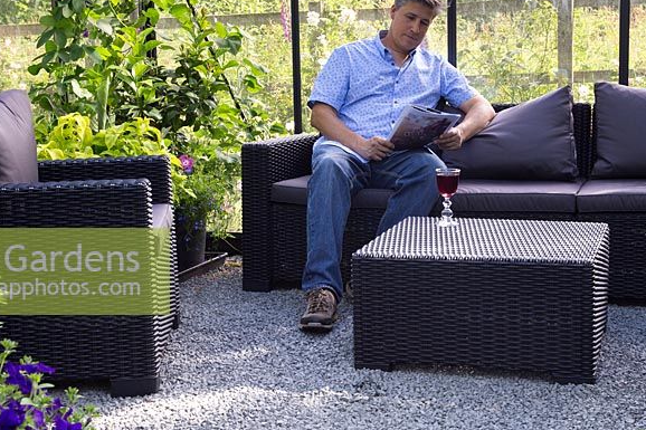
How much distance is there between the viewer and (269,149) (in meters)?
3.82

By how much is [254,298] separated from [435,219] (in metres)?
0.88

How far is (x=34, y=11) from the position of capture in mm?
4481

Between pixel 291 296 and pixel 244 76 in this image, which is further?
pixel 244 76

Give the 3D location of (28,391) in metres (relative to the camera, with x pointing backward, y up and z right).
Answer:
(-1.71, -0.30, -0.50)

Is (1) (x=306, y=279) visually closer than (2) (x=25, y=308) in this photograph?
No

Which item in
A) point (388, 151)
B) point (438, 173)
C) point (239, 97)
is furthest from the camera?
point (239, 97)

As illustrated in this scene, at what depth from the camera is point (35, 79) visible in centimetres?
450

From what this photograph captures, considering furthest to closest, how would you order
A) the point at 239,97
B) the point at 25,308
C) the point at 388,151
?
the point at 239,97 → the point at 388,151 → the point at 25,308

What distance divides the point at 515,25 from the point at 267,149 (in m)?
1.32

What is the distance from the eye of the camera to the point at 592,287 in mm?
2619

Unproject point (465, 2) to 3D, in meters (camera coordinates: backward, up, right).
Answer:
(-4.36, 0.94, 0.63)

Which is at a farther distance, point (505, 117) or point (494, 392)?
point (505, 117)

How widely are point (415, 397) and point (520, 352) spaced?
1.07ft

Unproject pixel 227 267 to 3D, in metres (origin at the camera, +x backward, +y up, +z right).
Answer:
(-4.42, -0.23, -0.43)

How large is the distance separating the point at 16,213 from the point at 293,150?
1613 millimetres

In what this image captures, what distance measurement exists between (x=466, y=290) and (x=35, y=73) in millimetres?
2157

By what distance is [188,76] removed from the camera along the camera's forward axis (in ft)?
14.3

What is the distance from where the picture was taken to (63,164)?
327cm

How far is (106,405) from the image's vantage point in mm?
2574

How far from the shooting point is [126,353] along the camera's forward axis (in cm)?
263

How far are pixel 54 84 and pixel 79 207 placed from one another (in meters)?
1.68

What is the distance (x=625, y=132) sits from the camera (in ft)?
12.4
